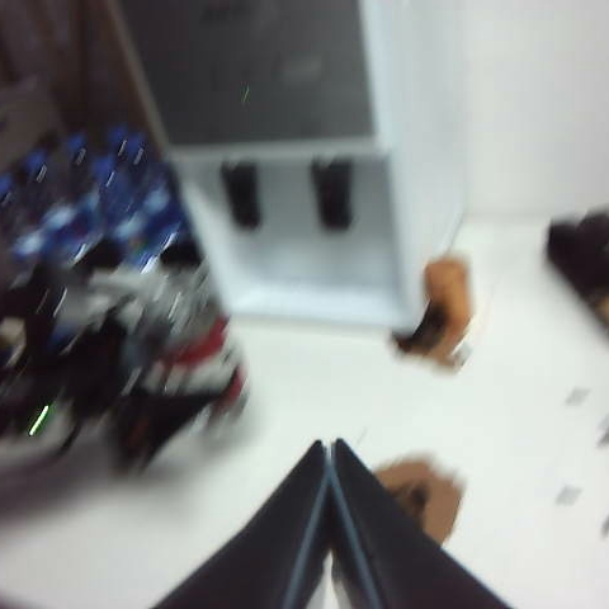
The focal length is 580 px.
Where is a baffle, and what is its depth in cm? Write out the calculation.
Pixel: (242, 193)
Opposite edges: (227, 197), (258, 194)
Apparent size = √((258 - 227)² + (197 - 194)²) = 31 px
Actual size ≈ 3.4 cm
Depth = focal length × actual size / apparent size = 580 × 3.4 / 31 = 63.6 cm
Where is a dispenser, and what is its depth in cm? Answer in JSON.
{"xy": [287, 78], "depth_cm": 49.0}
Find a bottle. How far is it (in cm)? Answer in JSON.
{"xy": [189, 349], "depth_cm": 44.6}
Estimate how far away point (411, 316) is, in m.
0.62
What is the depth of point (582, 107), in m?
0.67
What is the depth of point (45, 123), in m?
2.14
